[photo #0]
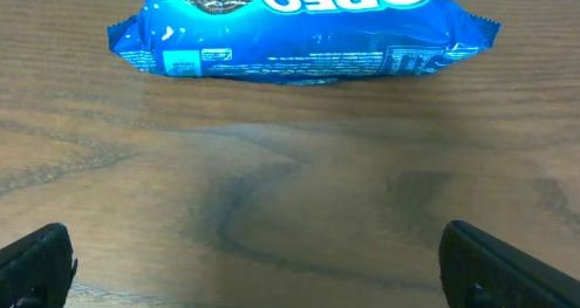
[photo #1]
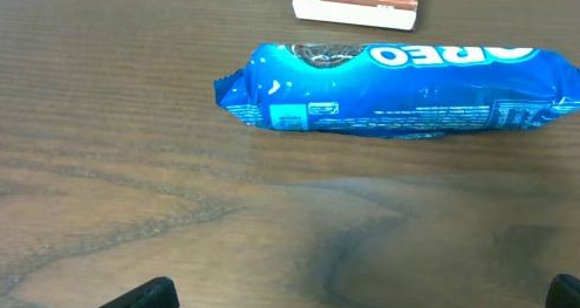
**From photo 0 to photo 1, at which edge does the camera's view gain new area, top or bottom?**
Top

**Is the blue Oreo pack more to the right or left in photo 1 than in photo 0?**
Right

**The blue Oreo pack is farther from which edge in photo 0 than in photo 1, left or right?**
Right

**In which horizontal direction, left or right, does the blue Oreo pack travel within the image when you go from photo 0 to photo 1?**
Right

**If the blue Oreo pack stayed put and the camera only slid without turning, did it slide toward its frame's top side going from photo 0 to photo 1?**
Yes

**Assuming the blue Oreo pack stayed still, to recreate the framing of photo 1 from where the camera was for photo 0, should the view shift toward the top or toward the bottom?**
Toward the top

